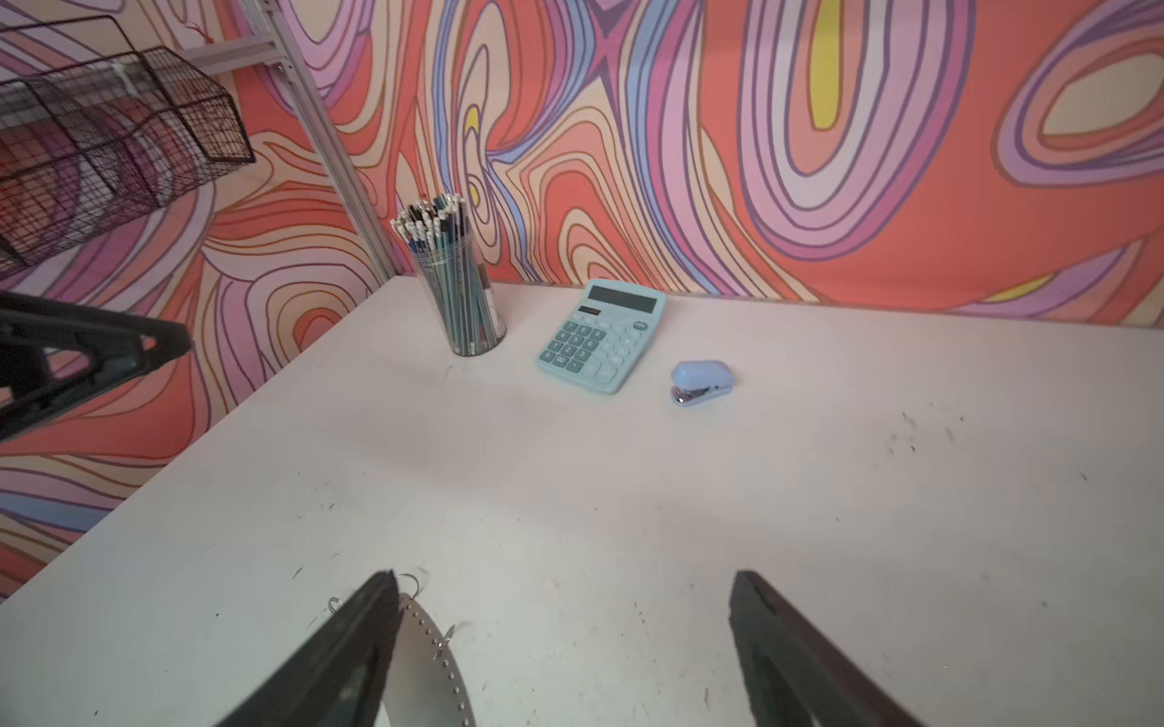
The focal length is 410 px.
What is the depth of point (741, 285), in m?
0.56
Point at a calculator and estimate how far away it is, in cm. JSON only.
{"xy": [596, 346], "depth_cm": 49.5}
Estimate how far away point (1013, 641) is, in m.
0.24
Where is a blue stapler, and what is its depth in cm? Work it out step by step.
Location: (705, 380)
Edges: (674, 384), (735, 381)
Apparent size = sqrt((735 - 674)**2 + (384 - 381)**2) = 61 px
Real size ~ 6.6 cm
Distance = focal length * real size / apparent size = 410 * 6.6 / 61 = 44.4 cm
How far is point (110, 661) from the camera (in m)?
0.36
